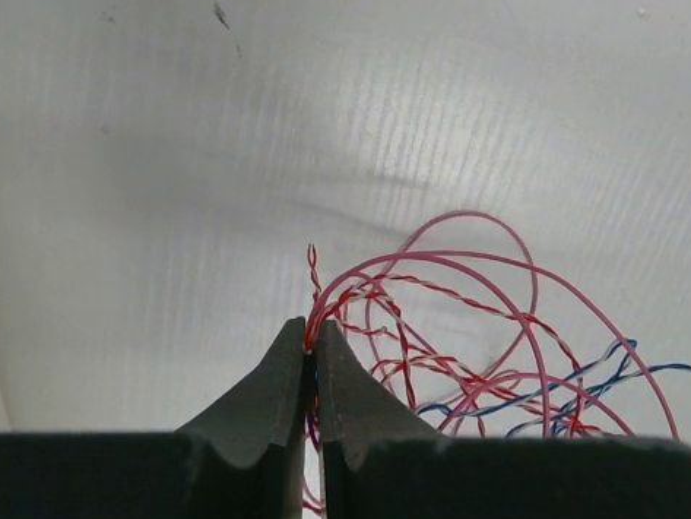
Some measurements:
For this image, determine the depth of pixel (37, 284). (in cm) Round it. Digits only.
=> 19
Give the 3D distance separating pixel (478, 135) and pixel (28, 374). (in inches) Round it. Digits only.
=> 7
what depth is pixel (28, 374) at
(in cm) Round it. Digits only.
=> 20
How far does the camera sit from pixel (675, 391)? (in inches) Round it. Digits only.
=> 9
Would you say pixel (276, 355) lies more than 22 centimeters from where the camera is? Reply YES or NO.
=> NO.
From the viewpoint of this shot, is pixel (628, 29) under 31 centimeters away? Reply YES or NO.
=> YES.
